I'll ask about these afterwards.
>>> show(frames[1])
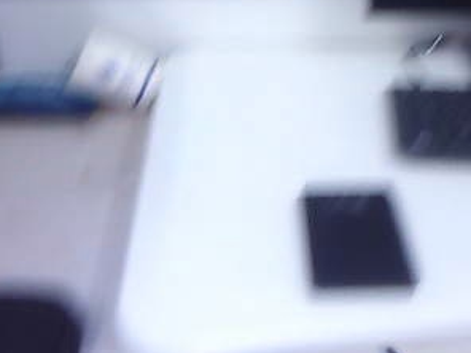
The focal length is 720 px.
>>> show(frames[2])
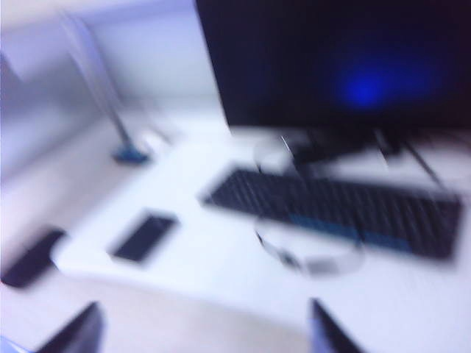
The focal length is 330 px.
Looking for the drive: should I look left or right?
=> left
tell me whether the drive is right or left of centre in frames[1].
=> right
